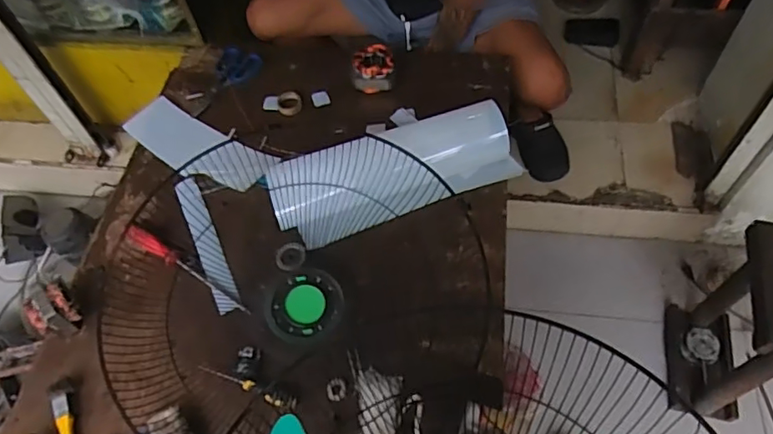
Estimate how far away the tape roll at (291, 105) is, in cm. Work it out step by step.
Edges: (290, 91), (290, 116)
Real size ≈ 4.5 cm
Apparent size = 116 - 91 = 25 px
Focal length ≈ 560 px
Distance = focal length * real size / apparent size = 560 * 4.5 / 25 = 100.8 cm
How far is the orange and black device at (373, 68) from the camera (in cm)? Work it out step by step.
Edges: (373, 43), (373, 93)
Real size ≈ 9.0 cm
Apparent size = 93 - 43 = 50 px
Distance = focal length * real size / apparent size = 560 * 9.0 / 50 = 100.8 cm
